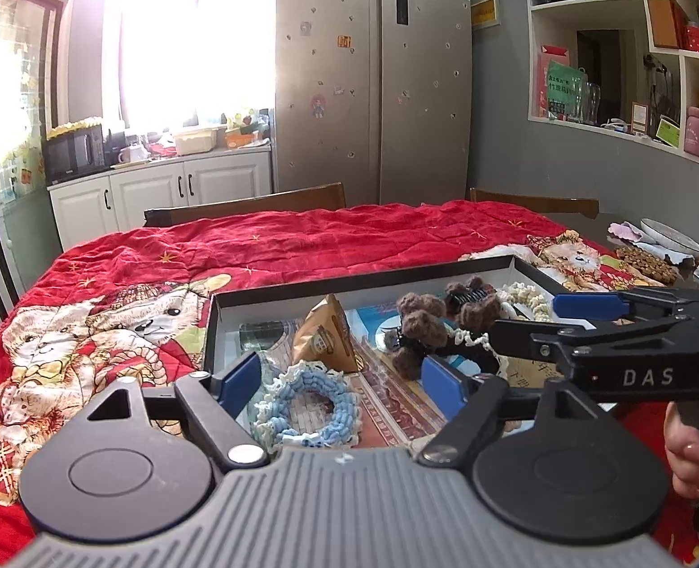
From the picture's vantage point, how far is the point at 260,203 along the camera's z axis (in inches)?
28.73

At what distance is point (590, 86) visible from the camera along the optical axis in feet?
2.84

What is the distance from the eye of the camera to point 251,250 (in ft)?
1.43

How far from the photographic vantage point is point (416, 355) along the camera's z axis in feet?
0.74

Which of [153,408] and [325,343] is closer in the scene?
[153,408]

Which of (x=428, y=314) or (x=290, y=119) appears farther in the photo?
(x=290, y=119)

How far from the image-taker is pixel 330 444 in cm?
16.9

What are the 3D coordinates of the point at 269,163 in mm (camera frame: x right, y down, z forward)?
(-412, -621, 1608)

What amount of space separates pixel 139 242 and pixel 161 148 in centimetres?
146.2

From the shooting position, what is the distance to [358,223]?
0.55 meters

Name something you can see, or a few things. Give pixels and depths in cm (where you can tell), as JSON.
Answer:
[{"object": "plate", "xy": [667, 236]}, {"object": "blue crochet scrunchie", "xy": [306, 406], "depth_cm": 20.8}, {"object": "brown paper pouch", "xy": [328, 339], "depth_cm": 22.2}, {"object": "shallow black box", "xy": [361, 279], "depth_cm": 30.4}]

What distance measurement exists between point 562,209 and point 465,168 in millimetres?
758

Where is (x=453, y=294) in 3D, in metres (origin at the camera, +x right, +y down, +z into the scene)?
(0.092, 0.010, 0.288)

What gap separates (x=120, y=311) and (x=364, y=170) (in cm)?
124.7

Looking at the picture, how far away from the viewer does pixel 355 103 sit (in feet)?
4.09

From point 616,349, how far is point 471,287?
0.20 m

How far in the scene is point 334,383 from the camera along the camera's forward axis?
205mm

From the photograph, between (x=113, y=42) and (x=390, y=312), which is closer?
(x=390, y=312)
